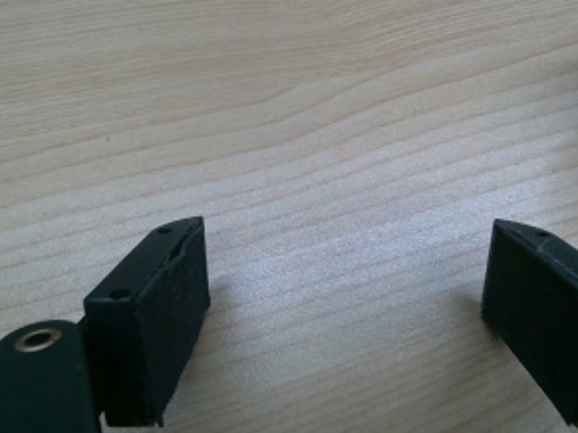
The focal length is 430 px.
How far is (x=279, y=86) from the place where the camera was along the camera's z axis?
0.146 m

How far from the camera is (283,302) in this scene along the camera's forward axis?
109 mm

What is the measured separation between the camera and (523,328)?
0.249ft

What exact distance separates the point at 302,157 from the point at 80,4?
4.48 inches

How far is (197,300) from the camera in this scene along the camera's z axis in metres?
0.090

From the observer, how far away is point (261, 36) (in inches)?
6.24

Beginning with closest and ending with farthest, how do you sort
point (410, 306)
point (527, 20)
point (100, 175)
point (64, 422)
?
point (64, 422) → point (410, 306) → point (100, 175) → point (527, 20)

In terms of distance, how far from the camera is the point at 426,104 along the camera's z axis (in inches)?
5.54

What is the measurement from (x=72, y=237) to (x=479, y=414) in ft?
0.369

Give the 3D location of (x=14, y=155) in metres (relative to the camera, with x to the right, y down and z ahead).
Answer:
(-0.083, -0.018, 0.134)

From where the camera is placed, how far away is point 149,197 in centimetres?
12.6

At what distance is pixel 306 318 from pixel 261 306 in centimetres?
1.2

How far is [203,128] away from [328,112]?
0.132ft

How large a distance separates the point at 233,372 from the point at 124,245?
0.046 meters

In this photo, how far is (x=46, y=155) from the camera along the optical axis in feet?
0.440

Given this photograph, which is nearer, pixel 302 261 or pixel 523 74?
pixel 302 261

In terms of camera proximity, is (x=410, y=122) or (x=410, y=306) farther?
(x=410, y=122)

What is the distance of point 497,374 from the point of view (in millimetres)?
99

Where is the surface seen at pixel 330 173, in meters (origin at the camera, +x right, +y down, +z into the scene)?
(0.013, -0.013, 0.128)

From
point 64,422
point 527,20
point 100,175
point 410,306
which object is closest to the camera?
point 64,422

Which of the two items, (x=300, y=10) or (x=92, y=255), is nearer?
(x=92, y=255)

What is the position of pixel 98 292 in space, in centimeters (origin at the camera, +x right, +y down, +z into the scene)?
(-2.9, 1.2, 6.6)

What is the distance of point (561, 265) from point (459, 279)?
0.046 meters
